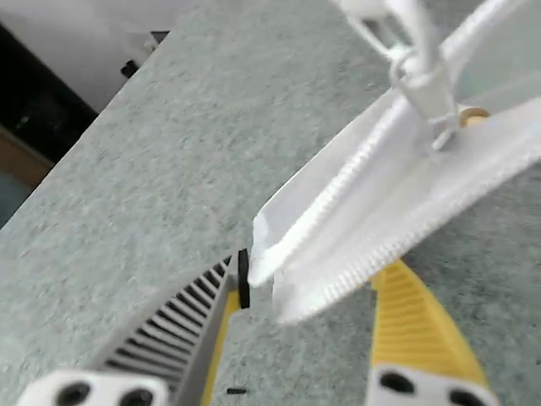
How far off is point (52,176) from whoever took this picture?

0.416m

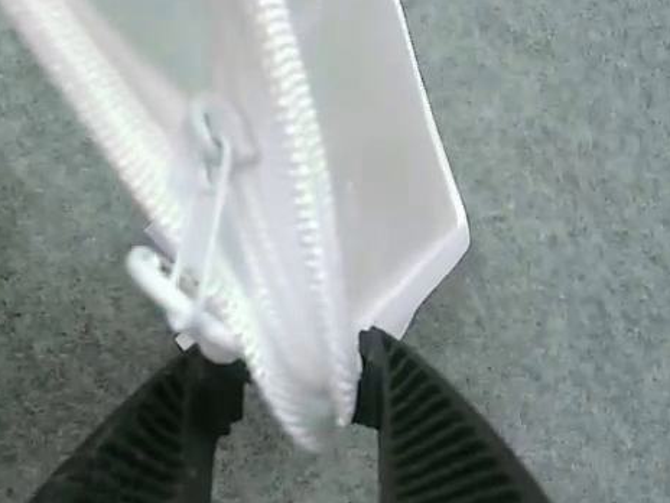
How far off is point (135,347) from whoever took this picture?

0.244m

